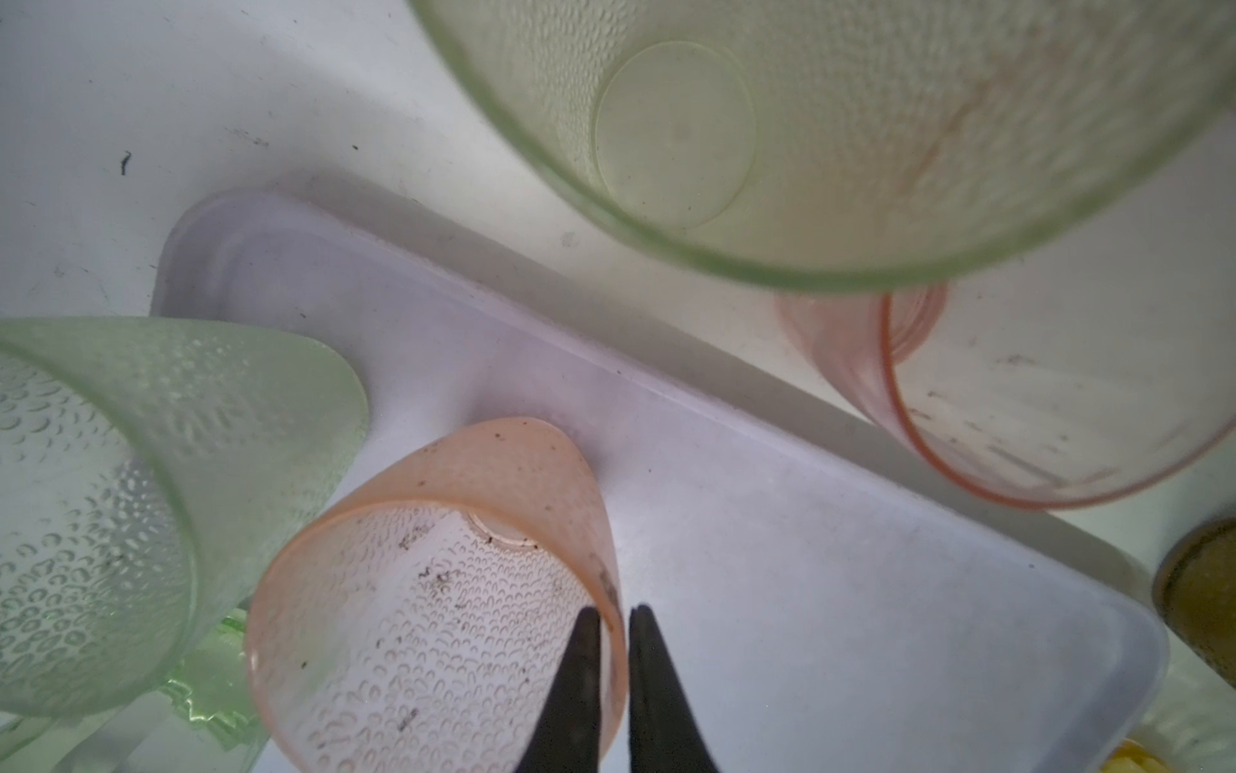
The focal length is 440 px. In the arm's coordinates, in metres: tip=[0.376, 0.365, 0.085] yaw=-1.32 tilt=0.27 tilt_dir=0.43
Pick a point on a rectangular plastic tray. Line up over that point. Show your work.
Rectangular plastic tray: pixel (877, 639)
Going straight down, the gripper lands at: (620, 487)
Error right in the picture ≈ 0.103 m
Error up in the picture ≈ -0.061 m
Picture right, in the arm's axes = (cos(yaw), sin(yaw)) = (cos(-1.32), sin(-1.32)) = (0.248, -0.969)
Picture up, in the arm's axes = (-sin(yaw), cos(yaw)) = (0.969, 0.248)
Move = error right × picture right + error up × picture up = 0.103 × (0.248, -0.969) + (-0.061) × (0.969, 0.248) = (-0.034, -0.115) m
Target = tip + move = (0.376, 0.365) + (-0.034, -0.115) = (0.342, 0.250) m
Length of the move = √((-0.034)² + (-0.115)²) = 0.120 m
Lined up before the move (within 0.02 m)? 0.120 ≥ 0.02, so no
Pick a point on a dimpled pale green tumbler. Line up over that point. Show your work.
Dimpled pale green tumbler: pixel (182, 433)
Going straight down, the gripper lands at: (620, 487)
Error right in the picture ≈ -0.079 m
Error up in the picture ≈ 0.043 m
Picture right, in the arm's axes = (cos(yaw), sin(yaw)) = (cos(-1.32), sin(-1.32)) = (0.248, -0.969)
Picture up, in the arm's axes = (-sin(yaw), cos(yaw)) = (0.969, 0.248)
Move = error right × picture right + error up × picture up = -0.079 × (0.248, -0.969) + 0.043 × (0.969, 0.248) = (0.022, 0.087) m
Target = tip + move = (0.376, 0.365) + (0.022, 0.087) = (0.398, 0.452) m
Length of the move = √(0.022² + 0.087²) = 0.090 m
Lined up before the move (within 0.02 m)? 0.090 ≥ 0.02, so no
